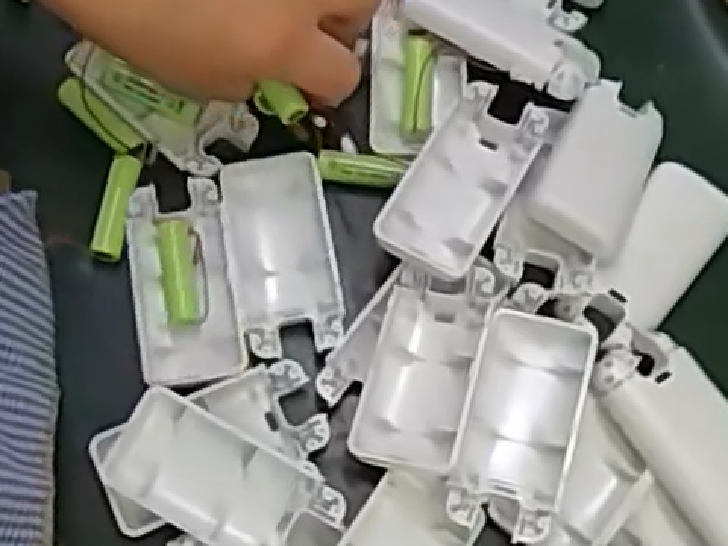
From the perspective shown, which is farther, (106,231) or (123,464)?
(106,231)

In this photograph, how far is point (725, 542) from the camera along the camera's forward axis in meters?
0.412

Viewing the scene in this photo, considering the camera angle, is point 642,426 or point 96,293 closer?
point 642,426

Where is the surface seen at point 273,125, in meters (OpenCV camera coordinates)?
(-0.042, -0.069, 0.473)

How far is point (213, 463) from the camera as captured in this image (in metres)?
0.410

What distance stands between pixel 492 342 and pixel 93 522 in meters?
0.187

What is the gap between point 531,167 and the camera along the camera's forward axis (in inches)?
18.82

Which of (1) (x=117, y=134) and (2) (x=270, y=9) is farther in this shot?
(1) (x=117, y=134)

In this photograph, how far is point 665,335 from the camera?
17.31 inches

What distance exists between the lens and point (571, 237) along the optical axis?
44.5cm

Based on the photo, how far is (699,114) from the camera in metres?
0.499

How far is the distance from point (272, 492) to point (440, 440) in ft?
0.237

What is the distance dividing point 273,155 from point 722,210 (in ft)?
0.679

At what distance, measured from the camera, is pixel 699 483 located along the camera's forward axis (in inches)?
16.39

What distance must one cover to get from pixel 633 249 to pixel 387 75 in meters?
0.142

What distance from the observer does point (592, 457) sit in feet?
1.448

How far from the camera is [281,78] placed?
1.418 feet

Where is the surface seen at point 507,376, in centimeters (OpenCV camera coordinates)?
(6.2, 4.5, 43.6)

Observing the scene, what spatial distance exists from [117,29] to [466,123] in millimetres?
161

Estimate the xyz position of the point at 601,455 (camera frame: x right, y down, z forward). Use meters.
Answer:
(0.103, 0.080, 0.439)

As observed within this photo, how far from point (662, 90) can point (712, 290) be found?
0.106 metres
